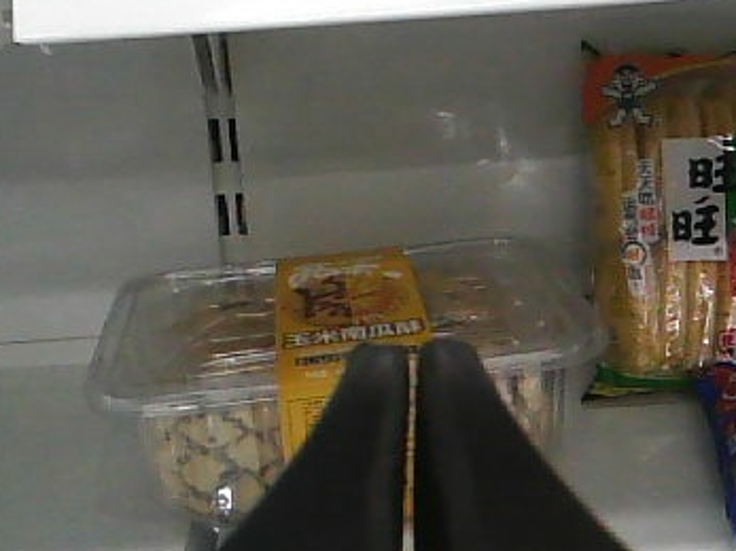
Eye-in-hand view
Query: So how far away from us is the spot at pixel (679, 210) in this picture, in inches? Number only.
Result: 23.3
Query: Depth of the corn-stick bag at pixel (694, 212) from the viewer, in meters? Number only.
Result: 0.592
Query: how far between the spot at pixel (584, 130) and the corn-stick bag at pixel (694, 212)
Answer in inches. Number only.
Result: 3.7
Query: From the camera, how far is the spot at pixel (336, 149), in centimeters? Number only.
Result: 65.6
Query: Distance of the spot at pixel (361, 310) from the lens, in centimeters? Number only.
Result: 52.1
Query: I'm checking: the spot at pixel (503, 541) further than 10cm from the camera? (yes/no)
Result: No.
